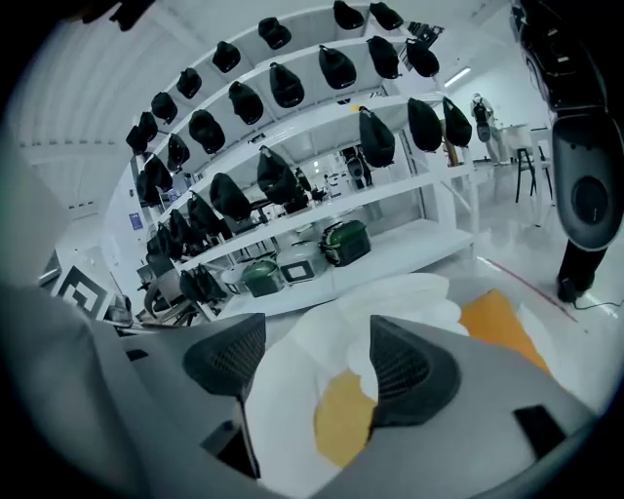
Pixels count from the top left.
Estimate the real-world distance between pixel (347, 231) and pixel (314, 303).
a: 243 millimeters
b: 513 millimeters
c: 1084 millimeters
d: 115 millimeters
b
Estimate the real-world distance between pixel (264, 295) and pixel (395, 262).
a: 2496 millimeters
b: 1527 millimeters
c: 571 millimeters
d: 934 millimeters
d
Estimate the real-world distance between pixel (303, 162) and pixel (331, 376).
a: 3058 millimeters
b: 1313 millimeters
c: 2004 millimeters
b
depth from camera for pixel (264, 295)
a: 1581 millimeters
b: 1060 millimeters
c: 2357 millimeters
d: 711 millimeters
b
